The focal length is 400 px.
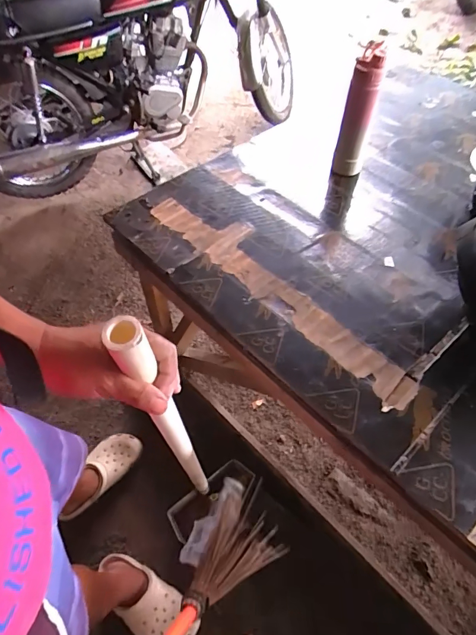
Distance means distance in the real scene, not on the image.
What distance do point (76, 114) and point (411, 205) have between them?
158.5 centimetres

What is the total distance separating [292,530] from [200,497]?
29.2cm

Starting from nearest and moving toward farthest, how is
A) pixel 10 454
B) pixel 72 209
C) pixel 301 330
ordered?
pixel 10 454 < pixel 301 330 < pixel 72 209

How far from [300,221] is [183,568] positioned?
3.138ft

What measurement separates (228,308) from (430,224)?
531 mm

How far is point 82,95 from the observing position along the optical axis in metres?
1.859

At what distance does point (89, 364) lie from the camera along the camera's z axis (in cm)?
35.6

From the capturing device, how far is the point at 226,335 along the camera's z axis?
2.511ft

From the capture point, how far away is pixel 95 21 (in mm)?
1653

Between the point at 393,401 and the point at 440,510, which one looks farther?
the point at 393,401

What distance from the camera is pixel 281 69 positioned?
2.475 metres

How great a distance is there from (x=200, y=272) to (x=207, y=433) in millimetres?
572

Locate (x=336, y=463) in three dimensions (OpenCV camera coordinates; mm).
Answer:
(330, 488, 1347)

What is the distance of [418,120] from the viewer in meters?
1.242

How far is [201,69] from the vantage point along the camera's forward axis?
7.165 ft

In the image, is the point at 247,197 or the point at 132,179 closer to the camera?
the point at 247,197

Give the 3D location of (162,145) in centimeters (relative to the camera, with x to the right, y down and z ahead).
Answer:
(-44.7, -102.4, 240.5)

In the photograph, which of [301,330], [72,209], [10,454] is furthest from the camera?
[72,209]

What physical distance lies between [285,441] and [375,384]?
0.782 m

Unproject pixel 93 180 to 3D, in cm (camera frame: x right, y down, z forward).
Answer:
(-85.3, -80.7, 238.1)

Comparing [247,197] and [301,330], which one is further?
[247,197]

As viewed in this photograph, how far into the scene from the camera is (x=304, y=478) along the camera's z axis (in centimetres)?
132.8

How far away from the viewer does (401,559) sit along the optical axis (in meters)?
1.186
